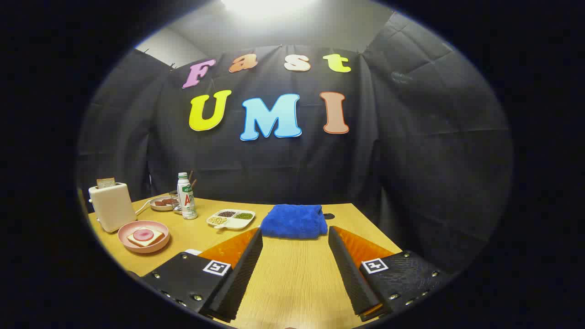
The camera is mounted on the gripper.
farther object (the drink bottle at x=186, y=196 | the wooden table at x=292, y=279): The drink bottle.
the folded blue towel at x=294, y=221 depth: 0.409 m.
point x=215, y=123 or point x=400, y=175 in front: Point x=400, y=175.
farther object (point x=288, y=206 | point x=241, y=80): Point x=241, y=80.
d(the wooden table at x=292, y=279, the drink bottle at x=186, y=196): 0.501 m.
